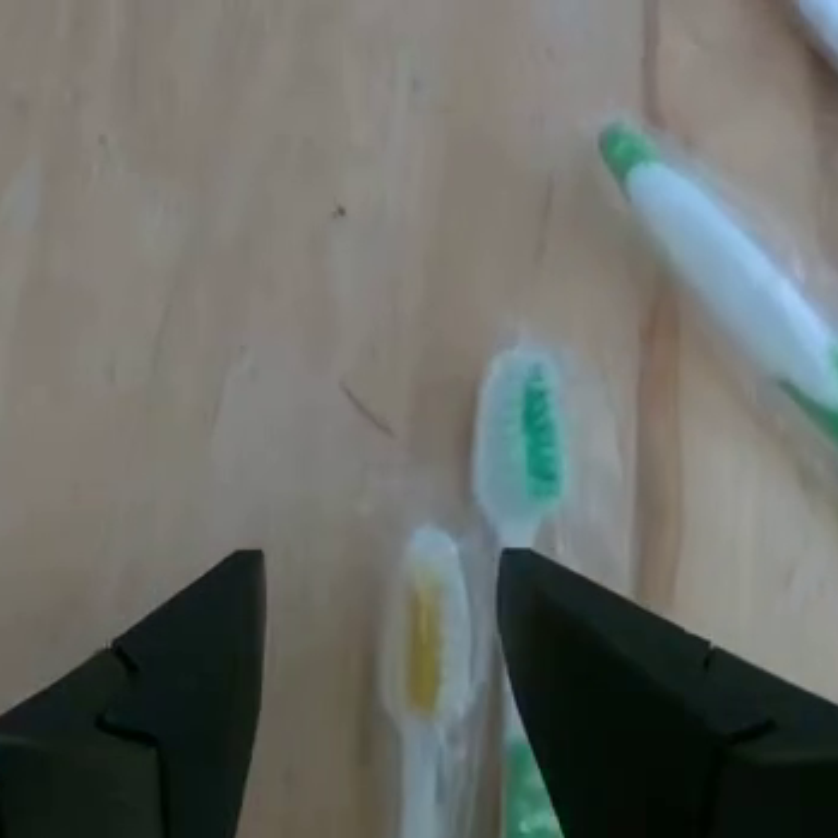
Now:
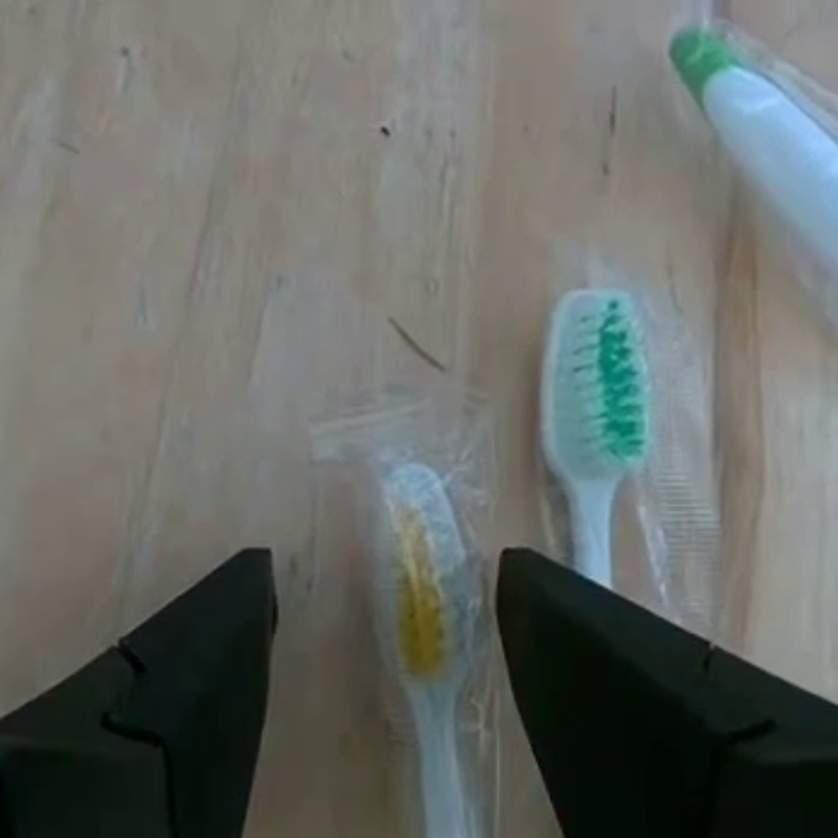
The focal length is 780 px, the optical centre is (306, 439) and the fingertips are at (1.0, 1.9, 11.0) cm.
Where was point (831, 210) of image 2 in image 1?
[740, 291]
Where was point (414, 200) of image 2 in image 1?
[365, 275]
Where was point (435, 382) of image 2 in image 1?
[379, 439]
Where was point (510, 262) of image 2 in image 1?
[450, 331]
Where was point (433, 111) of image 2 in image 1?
[385, 194]
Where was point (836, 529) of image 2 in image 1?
[748, 574]
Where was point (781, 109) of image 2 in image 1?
[695, 202]
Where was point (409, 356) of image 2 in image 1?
[356, 416]
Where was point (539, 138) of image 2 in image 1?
[481, 218]
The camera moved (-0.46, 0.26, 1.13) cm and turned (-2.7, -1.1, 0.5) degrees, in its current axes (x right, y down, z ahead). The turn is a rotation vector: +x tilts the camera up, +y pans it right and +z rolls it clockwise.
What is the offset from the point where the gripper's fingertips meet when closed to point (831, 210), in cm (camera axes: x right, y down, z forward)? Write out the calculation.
In image 1: (740, 291)
Lens distortion: small
Corrected for the turn = (740, 291) rotated by (2.7, 1.1, -0.5) degrees = (763, 247)
Shift in x = 763 - 831 = -68 px
Pixels from centre = 763 - 306 = 457 px
Depth = (focal length * move right - pixels from centre * move ahead) / shift = (780 * (-0.46) - 457 * 1.13) / (-68) = (-358.8 - 516.41) / (-68) = -875.21 / (-68) = 12.9 cm
Right of the camera = (x - centre x) * depth / focal length = (831 - 306) * 12.9 / 780 = 8.7 cm
Down from the camera = (y - centre y) * depth / focal length = (210 - 439) * 12.9 / 780 = -3.8 cm
From the fingertips = (right, down, depth) - fingertips = (8.7, -3.8, 12.9) - (1.0, 1.9, 11.0) = (7.7, -5.7, 1.9) cm
Would closing now pinch that exact spot? no
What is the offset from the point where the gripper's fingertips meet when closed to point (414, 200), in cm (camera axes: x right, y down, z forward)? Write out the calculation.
In image 1: (365, 275)
Lens distortion: small
Corrected for the turn = (365, 275) rotated by (2.7, 1.1, -0.5) degrees = (379, 235)
Shift in x = 379 - 414 = -35 px
Pixels from centre = 379 - 306 = 73 px
Depth = (focal length * move right - pixels from centre * move ahead) / shift = (780 * (-0.46) - 73 * 1.13) / (-35) = (-358.8 - 82.49) / (-35) = -441.29 / (-35) = 12.6 cm
Right of the camera = (x - centre x) * depth / focal length = (414 - 306) * 12.6 / 780 = 1.7 cm
Down from the camera = (y - centre y) * depth / focal length = (200 - 439) * 12.6 / 780 = -3.9 cm
From the fingertips = (right, down, depth) - fingertips = (1.7, -3.9, 12.6) - (1.0, 1.9, 11.0) = (0.7, -5.8, 1.6) cm
Would closing now pinch that exact spot? no
